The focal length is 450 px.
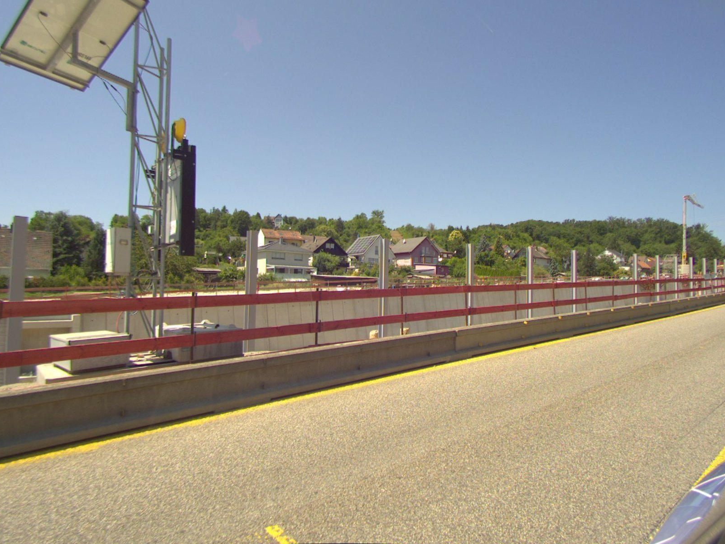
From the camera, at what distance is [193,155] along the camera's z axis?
6274mm

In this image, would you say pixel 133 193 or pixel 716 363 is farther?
pixel 716 363

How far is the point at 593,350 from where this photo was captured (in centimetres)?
854

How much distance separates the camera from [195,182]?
246 inches

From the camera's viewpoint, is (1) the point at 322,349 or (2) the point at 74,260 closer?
(1) the point at 322,349

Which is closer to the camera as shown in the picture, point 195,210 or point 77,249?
point 195,210

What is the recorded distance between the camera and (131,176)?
20.7ft

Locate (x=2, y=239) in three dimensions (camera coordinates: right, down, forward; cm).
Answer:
(-4529, -388, 5468)

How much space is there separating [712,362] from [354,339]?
35.7 m

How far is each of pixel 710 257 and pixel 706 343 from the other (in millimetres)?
45346

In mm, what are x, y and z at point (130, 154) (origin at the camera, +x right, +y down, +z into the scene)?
(-3350, -1632, 6340)

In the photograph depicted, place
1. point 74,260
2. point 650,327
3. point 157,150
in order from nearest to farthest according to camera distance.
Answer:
point 157,150 < point 650,327 < point 74,260

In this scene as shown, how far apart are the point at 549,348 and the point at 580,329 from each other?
2.46 metres

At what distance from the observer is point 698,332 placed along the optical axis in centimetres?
1094

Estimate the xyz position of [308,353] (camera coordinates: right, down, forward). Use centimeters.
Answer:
(-455, 657, 3771)

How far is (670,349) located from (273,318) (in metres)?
31.1

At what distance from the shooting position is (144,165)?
642cm

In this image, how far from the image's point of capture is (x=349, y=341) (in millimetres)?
41715

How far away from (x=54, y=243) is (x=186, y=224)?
73.1 meters

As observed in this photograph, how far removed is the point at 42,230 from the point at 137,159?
2950 inches

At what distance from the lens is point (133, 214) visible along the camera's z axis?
636cm

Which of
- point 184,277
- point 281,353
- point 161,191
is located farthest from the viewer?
point 184,277

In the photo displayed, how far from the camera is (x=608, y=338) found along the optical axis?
9937 mm
